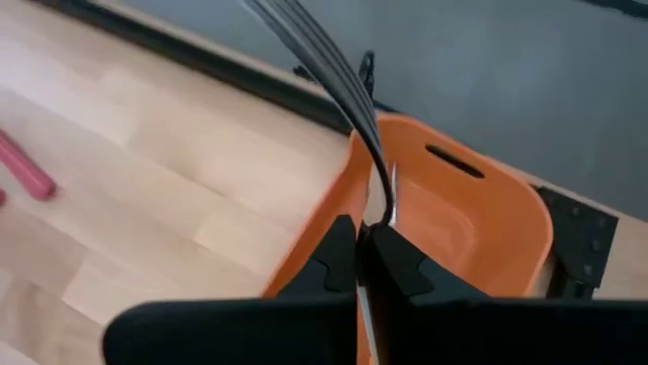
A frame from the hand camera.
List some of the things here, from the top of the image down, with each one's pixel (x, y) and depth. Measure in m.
1. pink marker: [39, 186]; 0.304 m
2. orange plastic bin: [483, 223]; 0.257 m
3. black metal bracket: [583, 234]; 0.255 m

